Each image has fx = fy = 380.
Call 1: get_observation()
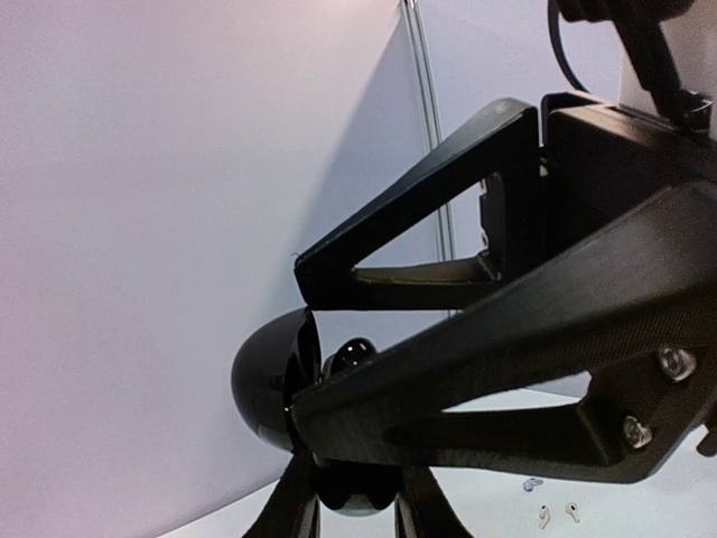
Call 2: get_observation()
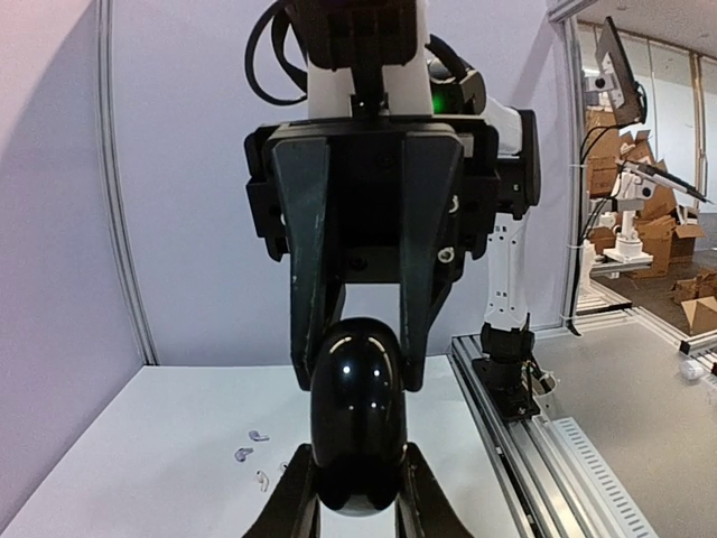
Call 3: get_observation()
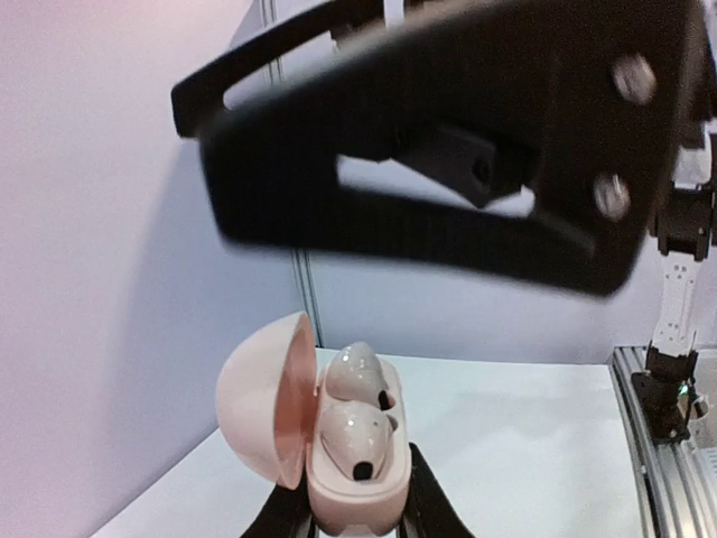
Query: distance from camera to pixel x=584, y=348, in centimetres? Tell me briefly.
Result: Roughly 72.4 centimeters from the viewpoint.
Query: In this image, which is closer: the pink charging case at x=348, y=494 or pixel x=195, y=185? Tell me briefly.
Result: The pink charging case at x=348, y=494 is nearer the lens.
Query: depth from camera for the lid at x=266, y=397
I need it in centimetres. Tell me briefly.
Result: 6.6 centimeters from the camera.
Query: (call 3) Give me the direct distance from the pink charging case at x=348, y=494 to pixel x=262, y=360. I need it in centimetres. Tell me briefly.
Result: About 3.2 centimeters apart.
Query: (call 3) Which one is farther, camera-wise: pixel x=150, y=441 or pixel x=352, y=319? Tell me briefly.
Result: Pixel x=352, y=319, I'd say.
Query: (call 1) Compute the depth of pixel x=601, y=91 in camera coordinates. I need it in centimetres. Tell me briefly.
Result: Looks like 56.6 centimeters.
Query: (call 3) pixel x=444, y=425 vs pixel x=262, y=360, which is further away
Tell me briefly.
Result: Pixel x=444, y=425 lies farther out.
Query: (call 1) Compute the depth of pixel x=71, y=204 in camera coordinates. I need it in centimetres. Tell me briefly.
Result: Estimated at 35.5 centimeters.
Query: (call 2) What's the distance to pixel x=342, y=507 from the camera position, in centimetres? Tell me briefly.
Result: 7.7 centimeters from the camera.
